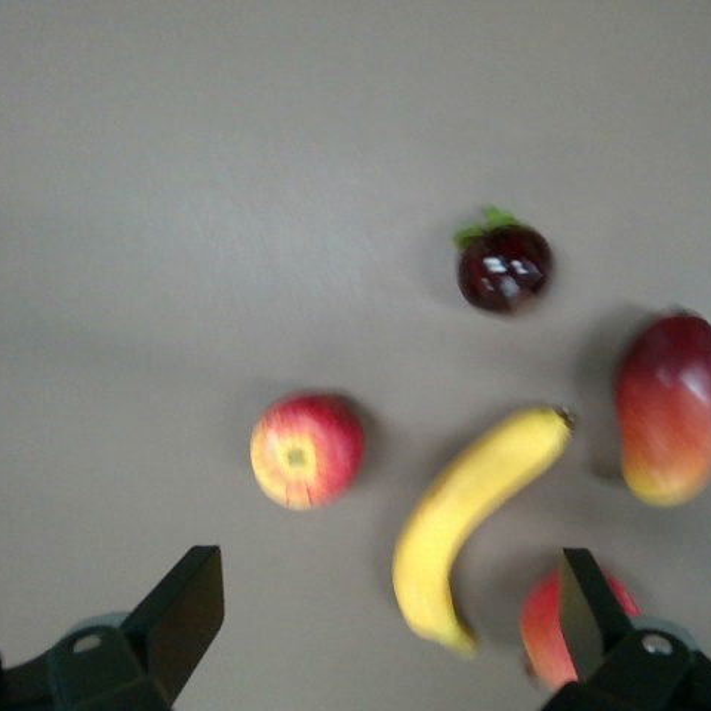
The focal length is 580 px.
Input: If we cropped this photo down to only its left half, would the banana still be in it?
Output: no
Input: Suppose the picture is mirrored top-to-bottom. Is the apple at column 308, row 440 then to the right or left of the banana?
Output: left
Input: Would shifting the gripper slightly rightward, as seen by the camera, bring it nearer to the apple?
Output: no
